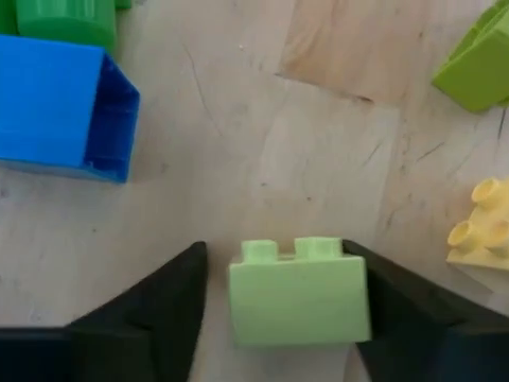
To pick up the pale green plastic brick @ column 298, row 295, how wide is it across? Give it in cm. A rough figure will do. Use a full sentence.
To grasp the pale green plastic brick @ column 298, row 295, the gripper must open about 3 centimetres.
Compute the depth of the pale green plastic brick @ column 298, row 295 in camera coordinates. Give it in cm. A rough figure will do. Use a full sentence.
The distance between the lens and the pale green plastic brick @ column 298, row 295 is 8 centimetres.
